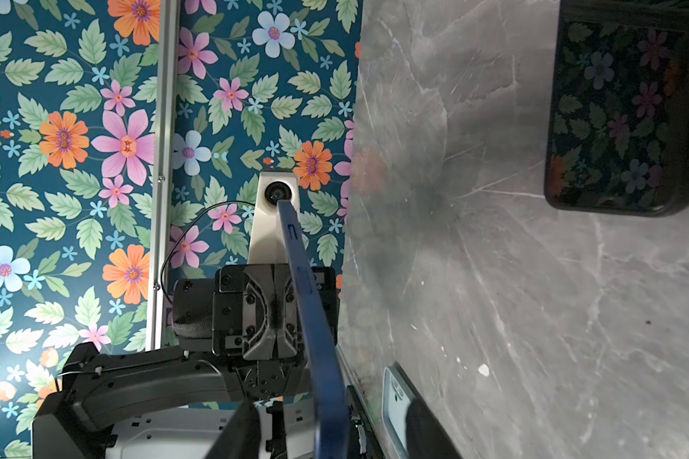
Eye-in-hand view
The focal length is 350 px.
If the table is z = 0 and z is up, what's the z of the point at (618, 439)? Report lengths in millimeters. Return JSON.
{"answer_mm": 0}
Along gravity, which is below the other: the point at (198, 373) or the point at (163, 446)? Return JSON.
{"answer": "point at (198, 373)"}
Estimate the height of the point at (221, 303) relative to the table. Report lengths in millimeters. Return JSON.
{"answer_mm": 205}
